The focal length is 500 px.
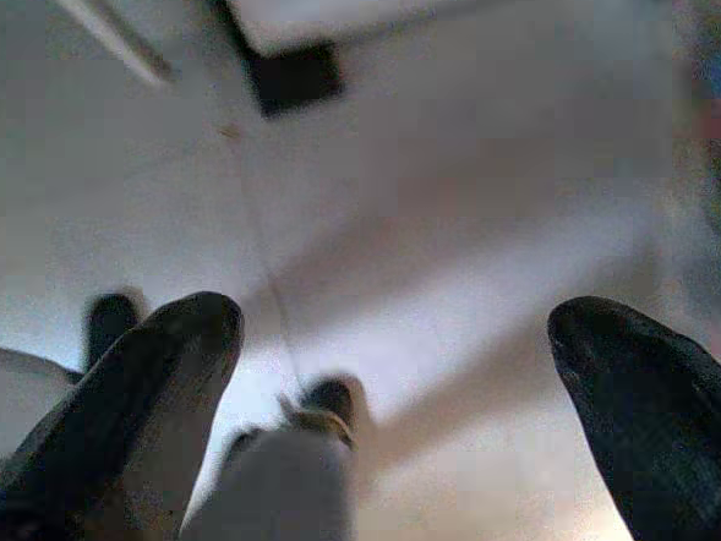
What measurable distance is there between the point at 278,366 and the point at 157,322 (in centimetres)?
57.6

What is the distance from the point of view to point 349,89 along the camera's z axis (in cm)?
65.3

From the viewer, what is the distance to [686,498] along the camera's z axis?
64mm

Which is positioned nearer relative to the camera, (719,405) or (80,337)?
(719,405)

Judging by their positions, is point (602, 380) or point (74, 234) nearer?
point (602, 380)

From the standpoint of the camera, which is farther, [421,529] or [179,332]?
[421,529]

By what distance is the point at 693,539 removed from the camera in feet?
0.207

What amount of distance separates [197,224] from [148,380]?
625 millimetres

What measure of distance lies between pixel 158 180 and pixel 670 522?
0.694 m

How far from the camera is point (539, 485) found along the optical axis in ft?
2.030

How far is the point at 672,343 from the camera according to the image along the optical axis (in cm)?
7.5

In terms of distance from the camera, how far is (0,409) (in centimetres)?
33.1

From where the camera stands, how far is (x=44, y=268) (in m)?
0.667

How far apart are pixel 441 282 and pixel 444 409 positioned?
0.161 metres

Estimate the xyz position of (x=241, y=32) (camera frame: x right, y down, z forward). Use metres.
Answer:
(-0.138, -0.276, 0.573)

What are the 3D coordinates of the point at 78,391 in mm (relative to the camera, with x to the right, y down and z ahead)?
(-38, 16, 67)

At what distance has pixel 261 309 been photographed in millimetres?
648
